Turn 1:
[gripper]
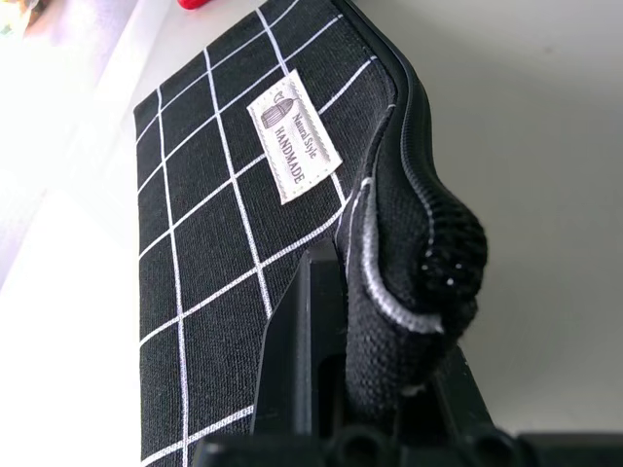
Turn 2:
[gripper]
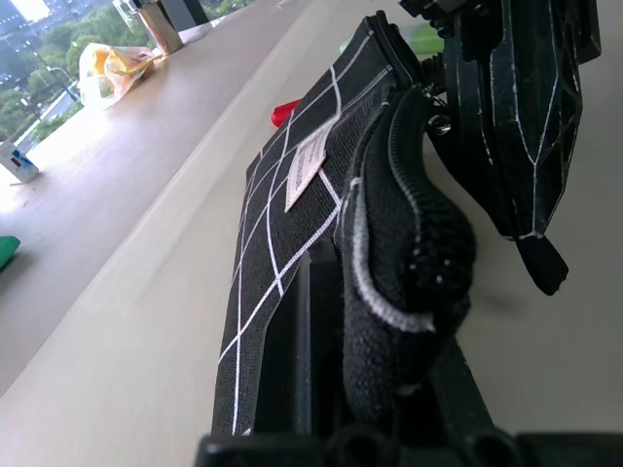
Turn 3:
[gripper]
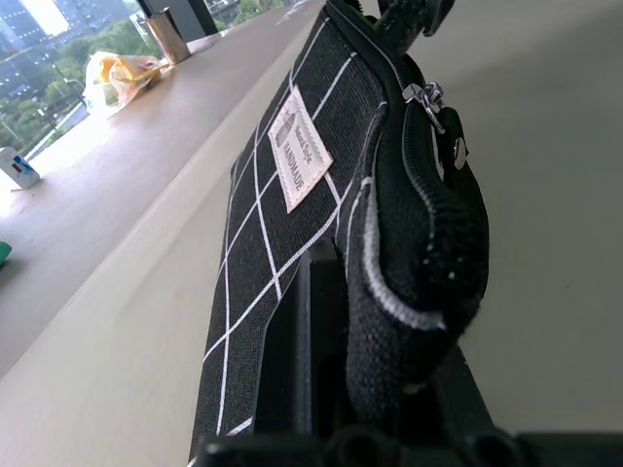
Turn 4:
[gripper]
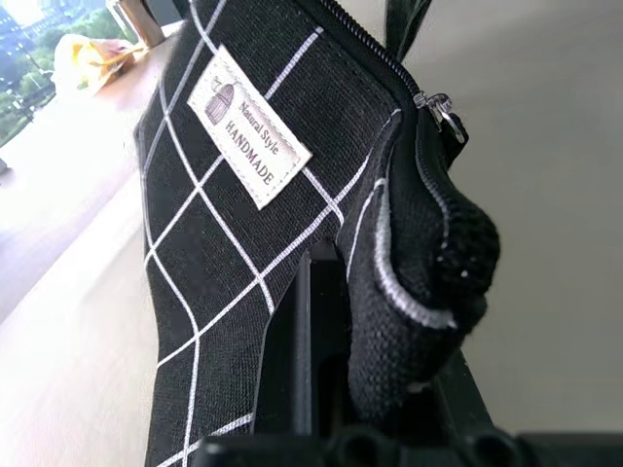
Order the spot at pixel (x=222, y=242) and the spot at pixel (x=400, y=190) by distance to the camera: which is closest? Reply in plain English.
For the spot at pixel (x=222, y=242) versus the spot at pixel (x=400, y=190), closer to the camera is the spot at pixel (x=400, y=190).
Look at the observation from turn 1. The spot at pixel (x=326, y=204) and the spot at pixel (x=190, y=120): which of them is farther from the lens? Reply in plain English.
For the spot at pixel (x=326, y=204) versus the spot at pixel (x=190, y=120), the deeper object is the spot at pixel (x=190, y=120).
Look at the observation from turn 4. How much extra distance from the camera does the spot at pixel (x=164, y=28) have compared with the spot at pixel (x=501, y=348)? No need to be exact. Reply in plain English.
The spot at pixel (x=164, y=28) is farther from the camera than the spot at pixel (x=501, y=348) by 23 inches.
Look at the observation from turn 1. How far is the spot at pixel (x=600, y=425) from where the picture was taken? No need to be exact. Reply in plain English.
From the lens, the spot at pixel (x=600, y=425) is about 3 inches away.
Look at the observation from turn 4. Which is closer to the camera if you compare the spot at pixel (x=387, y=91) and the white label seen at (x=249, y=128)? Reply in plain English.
In the comparison between the spot at pixel (x=387, y=91) and the white label seen at (x=249, y=128), the closer to the camera is the spot at pixel (x=387, y=91).
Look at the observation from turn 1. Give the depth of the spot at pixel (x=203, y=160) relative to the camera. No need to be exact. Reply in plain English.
The z-distance from the camera to the spot at pixel (x=203, y=160) is 6 inches.
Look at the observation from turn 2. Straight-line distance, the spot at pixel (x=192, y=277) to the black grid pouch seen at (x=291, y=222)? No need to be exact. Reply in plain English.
Measured point to point, the spot at pixel (x=192, y=277) and the black grid pouch seen at (x=291, y=222) are 4 inches apart.
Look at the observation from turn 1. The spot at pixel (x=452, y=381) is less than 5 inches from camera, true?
yes
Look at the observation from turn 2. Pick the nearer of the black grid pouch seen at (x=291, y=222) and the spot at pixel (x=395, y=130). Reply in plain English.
Of the black grid pouch seen at (x=291, y=222) and the spot at pixel (x=395, y=130), the lower depth value goes to the spot at pixel (x=395, y=130).
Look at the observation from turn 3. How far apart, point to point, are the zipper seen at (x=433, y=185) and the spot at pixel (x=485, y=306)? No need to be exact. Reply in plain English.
distance from the zipper seen at (x=433, y=185) to the spot at pixel (x=485, y=306) is roughly 3 inches
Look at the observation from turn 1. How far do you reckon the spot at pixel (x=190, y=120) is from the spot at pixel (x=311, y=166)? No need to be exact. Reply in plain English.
The spot at pixel (x=311, y=166) lies at a distance from the spot at pixel (x=190, y=120) of about 3 inches.
